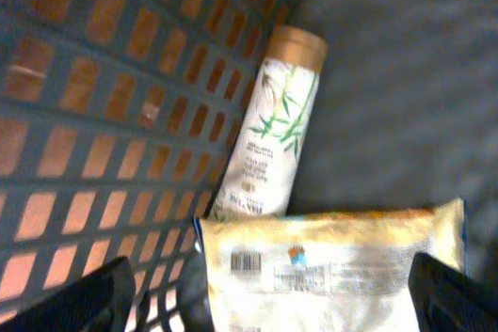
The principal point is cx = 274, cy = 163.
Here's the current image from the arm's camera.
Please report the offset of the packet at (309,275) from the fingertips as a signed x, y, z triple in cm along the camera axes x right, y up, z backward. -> (2.9, -5.5, -14.6)
